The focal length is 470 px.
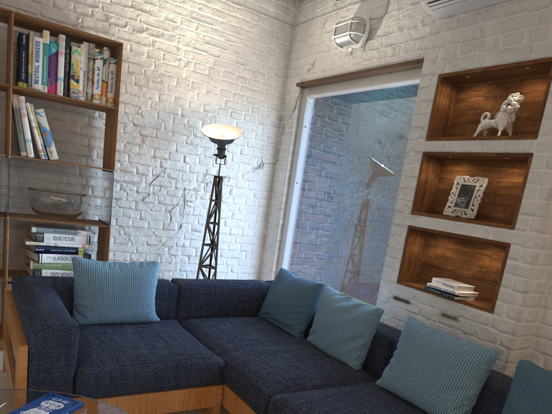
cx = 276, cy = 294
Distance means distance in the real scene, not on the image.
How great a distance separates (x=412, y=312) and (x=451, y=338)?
64cm

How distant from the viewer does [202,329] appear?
3089 millimetres

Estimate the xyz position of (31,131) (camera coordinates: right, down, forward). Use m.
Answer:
(-1.67, -1.11, 3.22)

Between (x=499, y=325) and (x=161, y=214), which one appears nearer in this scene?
(x=499, y=325)

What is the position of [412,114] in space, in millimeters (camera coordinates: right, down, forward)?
(941, -1248, 3248)

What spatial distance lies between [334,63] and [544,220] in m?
2.31

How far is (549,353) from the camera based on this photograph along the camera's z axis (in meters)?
2.38

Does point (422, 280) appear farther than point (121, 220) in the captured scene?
No

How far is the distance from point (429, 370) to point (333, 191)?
2117mm

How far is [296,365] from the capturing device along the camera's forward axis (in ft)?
8.62

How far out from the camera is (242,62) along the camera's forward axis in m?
4.10

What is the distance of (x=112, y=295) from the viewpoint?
9.31 feet

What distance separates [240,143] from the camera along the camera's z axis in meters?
4.28

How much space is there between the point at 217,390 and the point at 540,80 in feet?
7.79

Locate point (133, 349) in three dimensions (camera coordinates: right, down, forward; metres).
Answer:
(-0.76, 0.29, 2.52)

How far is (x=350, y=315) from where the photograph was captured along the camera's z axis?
2811 millimetres

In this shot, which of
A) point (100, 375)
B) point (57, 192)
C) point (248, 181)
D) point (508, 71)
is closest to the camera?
point (100, 375)

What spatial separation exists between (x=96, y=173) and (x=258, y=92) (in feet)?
5.33

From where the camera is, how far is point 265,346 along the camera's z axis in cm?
288

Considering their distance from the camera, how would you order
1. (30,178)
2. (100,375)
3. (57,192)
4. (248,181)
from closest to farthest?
(100,375)
(57,192)
(30,178)
(248,181)

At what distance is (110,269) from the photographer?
9.34ft

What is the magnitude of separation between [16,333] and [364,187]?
2.59m
